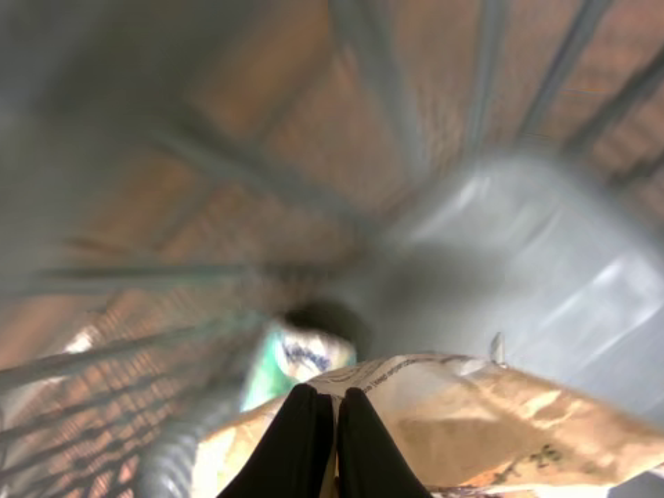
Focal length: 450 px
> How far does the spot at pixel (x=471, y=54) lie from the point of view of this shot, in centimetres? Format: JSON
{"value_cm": 23.2}
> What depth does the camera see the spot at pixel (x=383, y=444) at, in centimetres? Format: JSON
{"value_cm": 6.8}
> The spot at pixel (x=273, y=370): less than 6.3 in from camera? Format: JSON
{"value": false}
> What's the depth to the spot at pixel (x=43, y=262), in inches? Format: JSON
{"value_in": 10.5}
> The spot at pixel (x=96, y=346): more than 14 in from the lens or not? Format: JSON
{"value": false}
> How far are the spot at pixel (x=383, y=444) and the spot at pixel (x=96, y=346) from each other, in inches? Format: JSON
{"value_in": 10.6}
